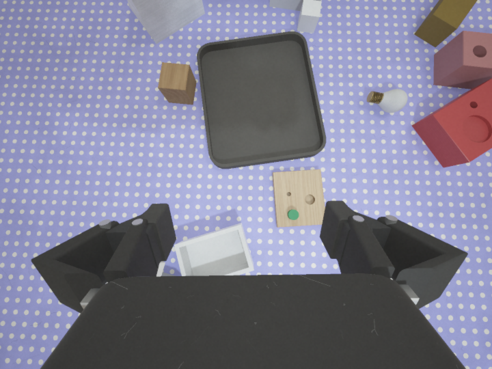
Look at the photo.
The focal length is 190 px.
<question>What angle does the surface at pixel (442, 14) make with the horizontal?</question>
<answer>0°.</answer>
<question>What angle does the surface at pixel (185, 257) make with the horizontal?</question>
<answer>89°.</answer>
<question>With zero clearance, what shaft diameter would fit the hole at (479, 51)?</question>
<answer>1.6 cm.</answer>
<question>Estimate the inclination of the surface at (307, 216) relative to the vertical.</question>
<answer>90°.</answer>
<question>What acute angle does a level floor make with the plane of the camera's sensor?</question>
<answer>7°.</answer>
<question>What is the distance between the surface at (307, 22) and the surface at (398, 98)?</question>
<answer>15.9 cm.</answer>
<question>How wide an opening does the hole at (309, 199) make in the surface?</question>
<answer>1.3 cm.</answer>
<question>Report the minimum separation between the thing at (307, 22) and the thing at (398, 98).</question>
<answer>12.1 cm.</answer>
